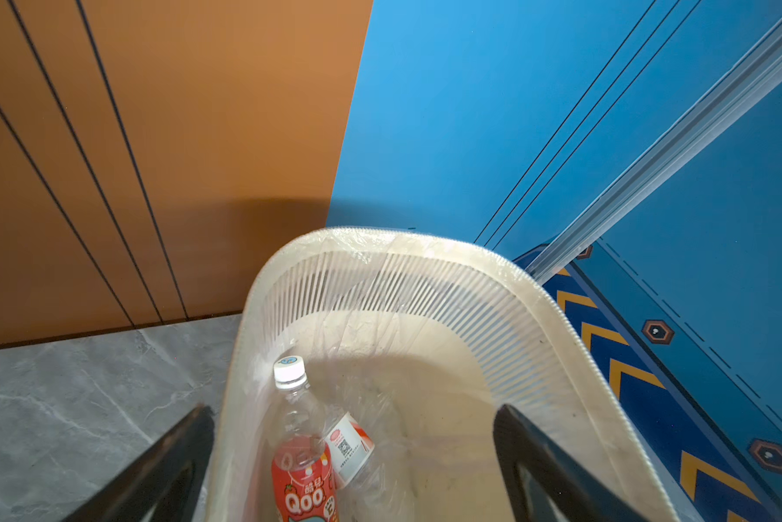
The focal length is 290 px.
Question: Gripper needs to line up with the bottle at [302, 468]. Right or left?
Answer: Left

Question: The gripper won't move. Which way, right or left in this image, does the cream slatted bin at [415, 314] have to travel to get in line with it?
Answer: Left

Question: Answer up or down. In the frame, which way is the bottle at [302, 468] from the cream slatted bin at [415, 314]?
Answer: Down

